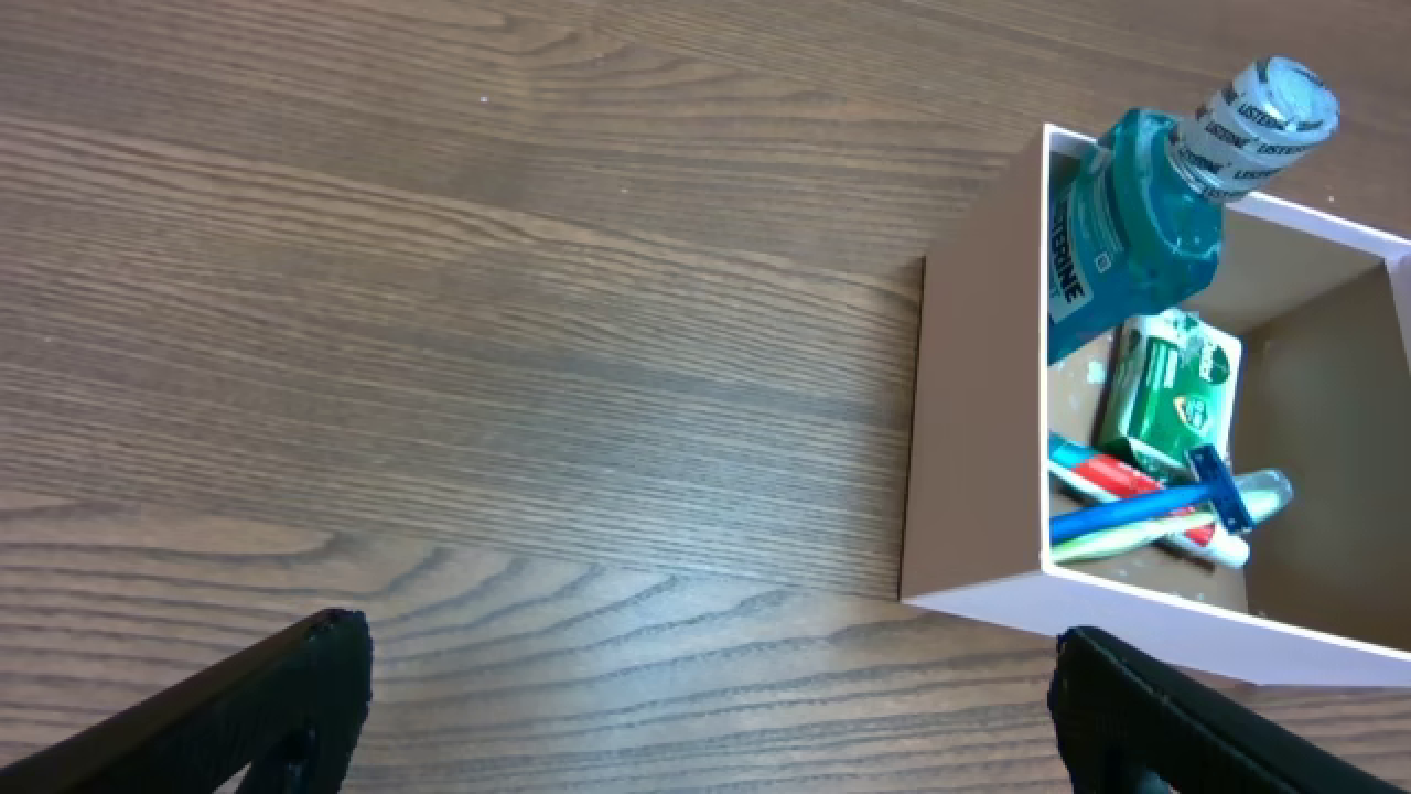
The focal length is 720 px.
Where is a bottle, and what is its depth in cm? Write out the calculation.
Location: (1169, 166)
Edge pixels: (1096, 143), (1219, 250)
Size in the image = √((1219 − 1096)² + (250 − 143)²) = 163 px
Real size ≈ 6.1 cm
Depth = focal length × real size ÷ size in the image = 720 × 6.1 ÷ 163 = 26.9 cm
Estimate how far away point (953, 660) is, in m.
0.310
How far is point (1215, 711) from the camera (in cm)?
6.9
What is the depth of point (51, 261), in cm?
29.1
